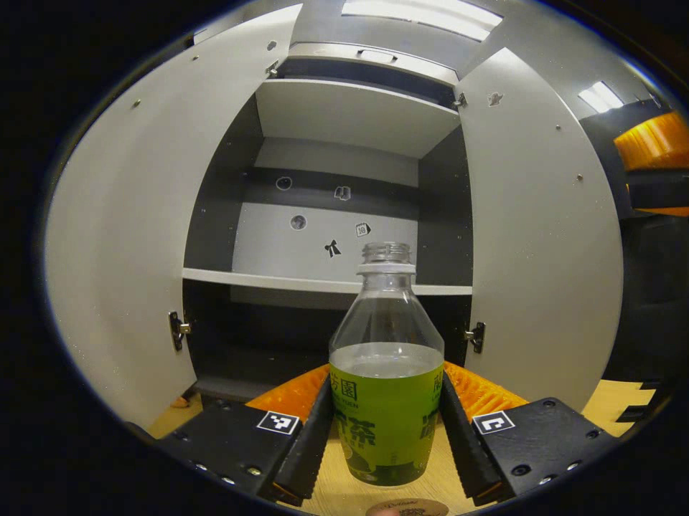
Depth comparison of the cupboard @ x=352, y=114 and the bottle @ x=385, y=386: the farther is the cupboard.
